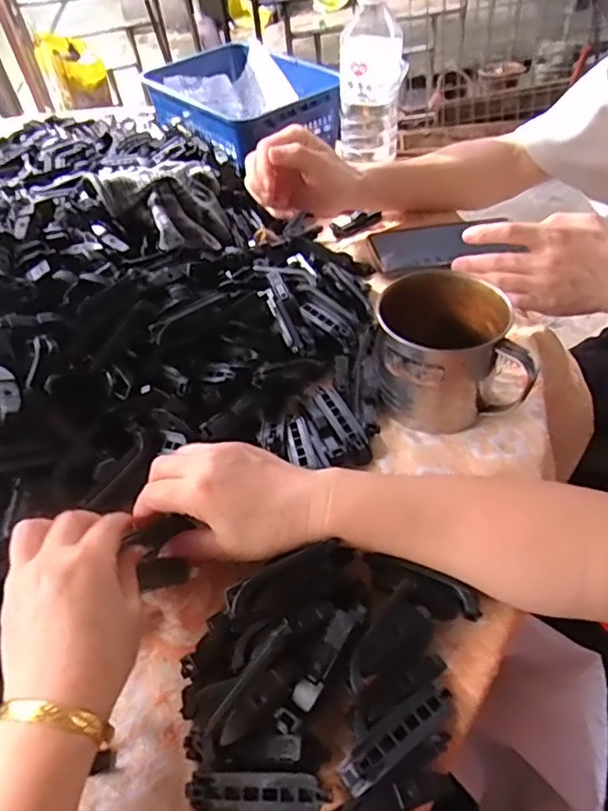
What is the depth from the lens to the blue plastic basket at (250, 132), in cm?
72.2
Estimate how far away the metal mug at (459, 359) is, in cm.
43.3
